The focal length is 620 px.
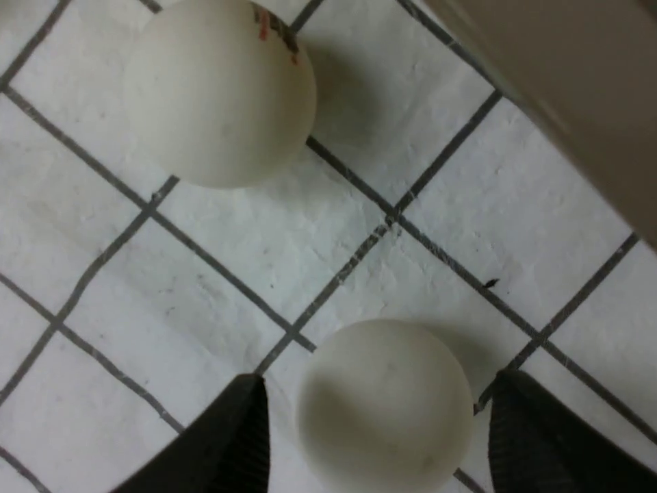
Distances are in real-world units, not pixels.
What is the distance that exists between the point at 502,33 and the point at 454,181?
3.52 inches

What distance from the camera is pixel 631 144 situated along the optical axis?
6.2cm

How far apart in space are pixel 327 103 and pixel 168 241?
0.053 m

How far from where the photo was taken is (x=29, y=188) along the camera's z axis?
0.161m

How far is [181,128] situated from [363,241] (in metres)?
0.054

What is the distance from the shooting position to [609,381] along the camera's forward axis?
0.494ft

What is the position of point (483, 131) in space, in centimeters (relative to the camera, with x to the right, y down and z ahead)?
(3.7, -2.8, 14.9)

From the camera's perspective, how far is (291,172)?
6.08 inches

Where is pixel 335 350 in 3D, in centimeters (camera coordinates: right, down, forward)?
(0.2, 2.2, 13.1)

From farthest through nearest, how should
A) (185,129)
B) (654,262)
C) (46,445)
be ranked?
(46,445) > (654,262) > (185,129)

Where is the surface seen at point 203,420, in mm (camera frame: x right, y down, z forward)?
(-19, 27, 97)

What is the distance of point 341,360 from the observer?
0.420ft

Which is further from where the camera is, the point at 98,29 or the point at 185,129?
the point at 98,29

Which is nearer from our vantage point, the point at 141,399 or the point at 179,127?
the point at 179,127

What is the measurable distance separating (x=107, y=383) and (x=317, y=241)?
0.067 m

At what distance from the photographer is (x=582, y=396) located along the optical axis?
0.152 m

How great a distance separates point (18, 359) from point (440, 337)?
10.9 centimetres

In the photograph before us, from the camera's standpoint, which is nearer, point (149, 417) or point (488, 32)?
point (488, 32)

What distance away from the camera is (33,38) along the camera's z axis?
15.7 cm

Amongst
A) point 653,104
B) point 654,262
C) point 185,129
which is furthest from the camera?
point 654,262

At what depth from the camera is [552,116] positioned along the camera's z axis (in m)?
0.063

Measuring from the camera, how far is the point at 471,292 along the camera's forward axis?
6.00 inches

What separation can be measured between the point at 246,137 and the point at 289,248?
0.040 m
